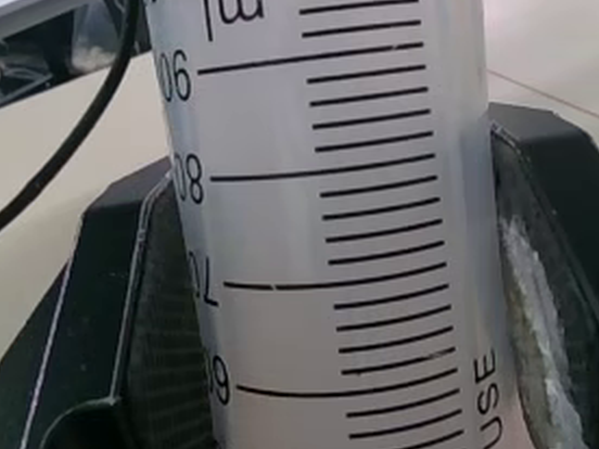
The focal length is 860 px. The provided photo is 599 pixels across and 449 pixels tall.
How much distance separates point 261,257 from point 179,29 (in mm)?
22

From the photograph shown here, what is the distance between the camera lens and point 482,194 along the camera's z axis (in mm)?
80

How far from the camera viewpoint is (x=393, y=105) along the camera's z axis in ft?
0.24

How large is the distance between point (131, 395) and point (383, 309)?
0.03 meters

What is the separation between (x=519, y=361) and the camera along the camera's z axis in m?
0.08

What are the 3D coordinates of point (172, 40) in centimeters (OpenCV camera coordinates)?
(-1.2, -1.7, 7.7)

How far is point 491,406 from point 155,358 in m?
0.03

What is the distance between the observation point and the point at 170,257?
0.08m

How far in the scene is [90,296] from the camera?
2.82 inches

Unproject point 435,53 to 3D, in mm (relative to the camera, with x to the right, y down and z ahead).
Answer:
(12, -15, 74)

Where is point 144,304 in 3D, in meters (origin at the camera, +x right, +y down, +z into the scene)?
(-0.013, 0.006, 0.071)

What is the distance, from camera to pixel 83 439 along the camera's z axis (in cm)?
6.2

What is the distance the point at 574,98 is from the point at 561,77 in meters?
0.03

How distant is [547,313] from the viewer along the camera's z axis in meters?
0.07

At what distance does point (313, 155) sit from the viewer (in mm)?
74

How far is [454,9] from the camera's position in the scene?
0.07 m
